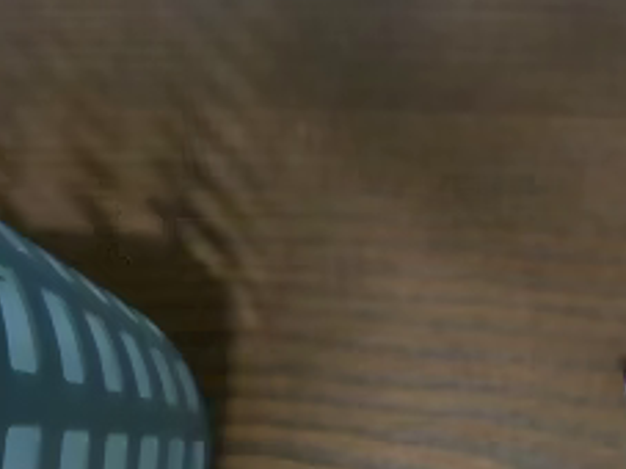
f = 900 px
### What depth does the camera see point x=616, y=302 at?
12.4 inches

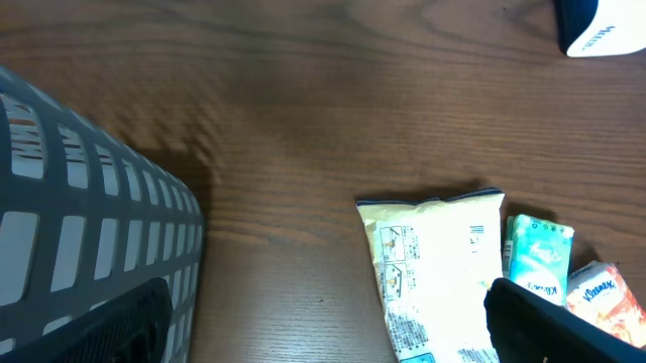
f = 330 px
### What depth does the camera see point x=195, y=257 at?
11.5 inches

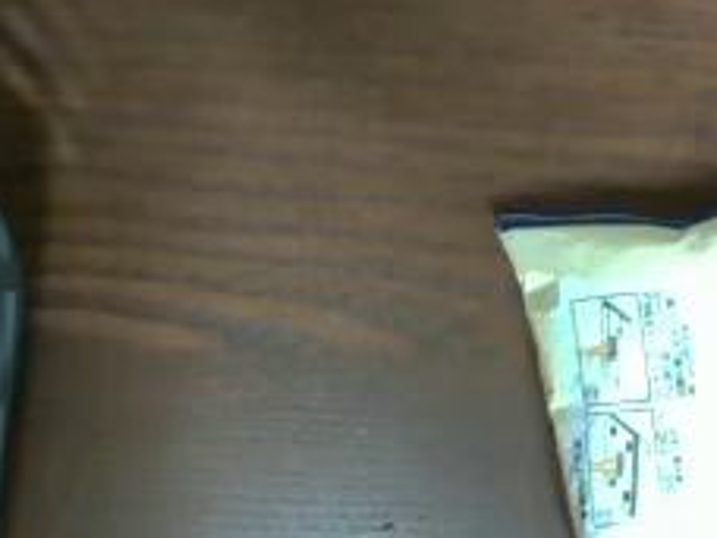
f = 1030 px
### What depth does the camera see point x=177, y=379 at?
13.0 inches

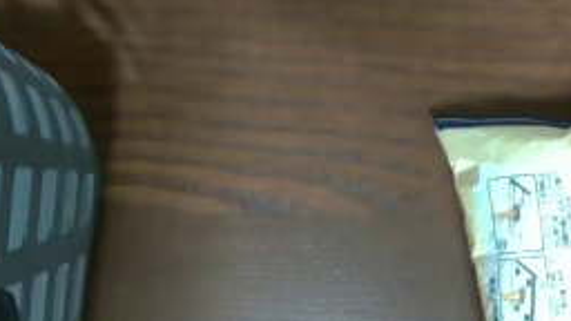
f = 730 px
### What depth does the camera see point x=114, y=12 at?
13.4 inches

